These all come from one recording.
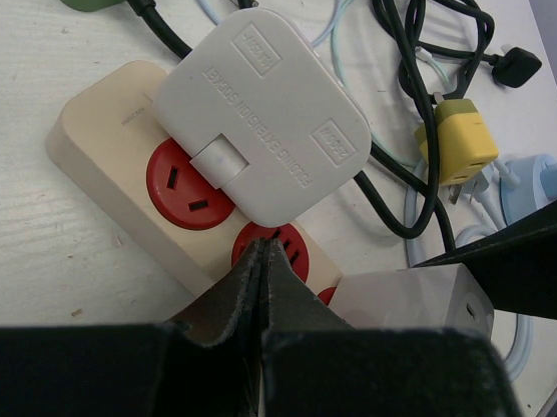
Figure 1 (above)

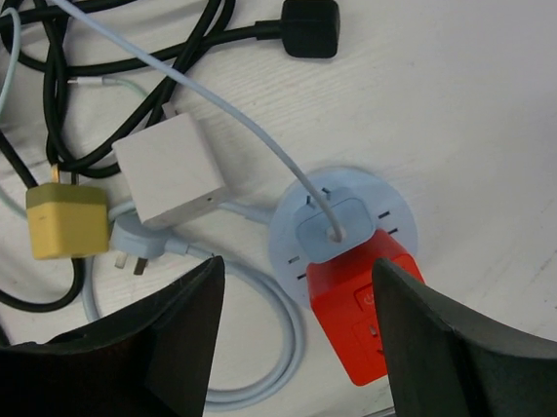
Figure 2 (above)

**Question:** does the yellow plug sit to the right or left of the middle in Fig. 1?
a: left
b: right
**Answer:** b

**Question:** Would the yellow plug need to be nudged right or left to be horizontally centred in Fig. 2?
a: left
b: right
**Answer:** b

